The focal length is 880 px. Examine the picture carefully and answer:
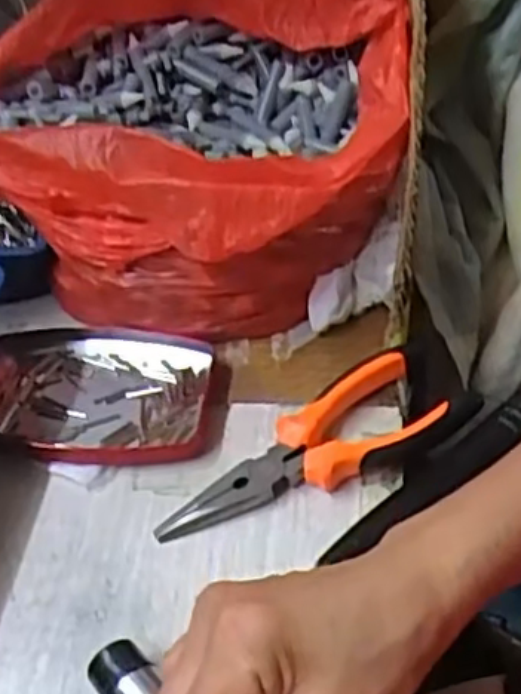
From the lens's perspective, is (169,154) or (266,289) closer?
(169,154)

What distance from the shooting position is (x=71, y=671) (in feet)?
1.158

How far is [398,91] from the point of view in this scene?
48.6cm

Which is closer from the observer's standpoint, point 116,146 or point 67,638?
point 67,638

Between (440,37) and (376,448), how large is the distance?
0.865 ft

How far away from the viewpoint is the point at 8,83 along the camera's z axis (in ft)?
1.720

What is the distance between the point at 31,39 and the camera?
0.535 metres

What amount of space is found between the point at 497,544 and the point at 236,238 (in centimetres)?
19.8

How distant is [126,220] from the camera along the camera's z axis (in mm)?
442

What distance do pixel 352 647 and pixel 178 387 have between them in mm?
229

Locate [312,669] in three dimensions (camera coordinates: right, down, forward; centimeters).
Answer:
(1.5, 9.4, 25.3)

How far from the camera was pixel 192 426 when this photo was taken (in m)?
0.446

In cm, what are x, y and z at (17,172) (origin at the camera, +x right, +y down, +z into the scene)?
(-12.4, -8.9, 46.0)

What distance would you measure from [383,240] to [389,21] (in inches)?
4.71

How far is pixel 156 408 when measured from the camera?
1.486ft

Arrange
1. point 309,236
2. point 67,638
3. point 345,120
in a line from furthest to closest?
1. point 345,120
2. point 309,236
3. point 67,638

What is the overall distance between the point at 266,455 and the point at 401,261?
0.414ft

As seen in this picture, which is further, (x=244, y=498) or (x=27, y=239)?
(x=27, y=239)

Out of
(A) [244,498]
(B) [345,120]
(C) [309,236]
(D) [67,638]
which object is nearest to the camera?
(D) [67,638]

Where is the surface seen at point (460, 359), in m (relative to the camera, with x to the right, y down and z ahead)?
(0.125, 0.008, 0.549)

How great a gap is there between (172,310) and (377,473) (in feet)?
0.455

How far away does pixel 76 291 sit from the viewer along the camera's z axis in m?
0.481

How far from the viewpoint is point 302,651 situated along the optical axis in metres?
0.254
